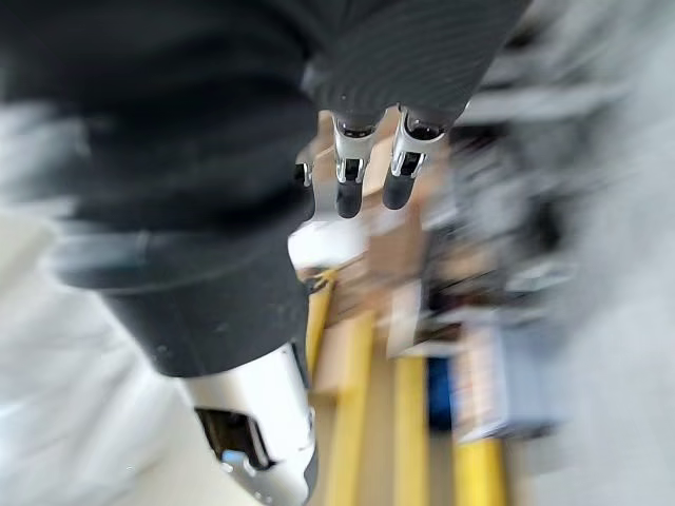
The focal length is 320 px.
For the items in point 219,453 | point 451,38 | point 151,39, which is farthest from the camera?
point 219,453

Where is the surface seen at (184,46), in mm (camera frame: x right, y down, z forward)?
(-16, -25, 36)

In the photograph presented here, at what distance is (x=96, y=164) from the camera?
41 mm

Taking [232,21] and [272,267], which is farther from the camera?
[272,267]

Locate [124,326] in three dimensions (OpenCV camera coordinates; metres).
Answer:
(-0.039, 0.012, 0.063)

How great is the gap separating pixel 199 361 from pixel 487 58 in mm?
85

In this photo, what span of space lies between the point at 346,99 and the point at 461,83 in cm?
2.5

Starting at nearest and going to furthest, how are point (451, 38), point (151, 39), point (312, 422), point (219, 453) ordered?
point (151, 39) → point (451, 38) → point (219, 453) → point (312, 422)

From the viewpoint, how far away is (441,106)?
0.244ft

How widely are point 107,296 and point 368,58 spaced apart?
0.214 ft

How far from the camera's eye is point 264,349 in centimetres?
6.8

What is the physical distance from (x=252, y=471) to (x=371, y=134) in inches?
4.67

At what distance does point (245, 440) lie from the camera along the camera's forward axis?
0.079 metres

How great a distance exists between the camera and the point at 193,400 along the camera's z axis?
7.2 centimetres

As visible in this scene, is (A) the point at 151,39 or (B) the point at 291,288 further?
(B) the point at 291,288

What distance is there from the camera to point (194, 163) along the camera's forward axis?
0.146ft

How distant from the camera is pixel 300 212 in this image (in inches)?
2.34

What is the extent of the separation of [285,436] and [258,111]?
7.6 centimetres

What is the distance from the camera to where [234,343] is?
0.212 ft

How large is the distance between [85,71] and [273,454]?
0.287 feet

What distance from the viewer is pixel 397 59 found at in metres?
0.059

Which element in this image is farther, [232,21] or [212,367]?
[212,367]

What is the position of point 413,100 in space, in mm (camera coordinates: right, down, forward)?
(19, -36, 71)
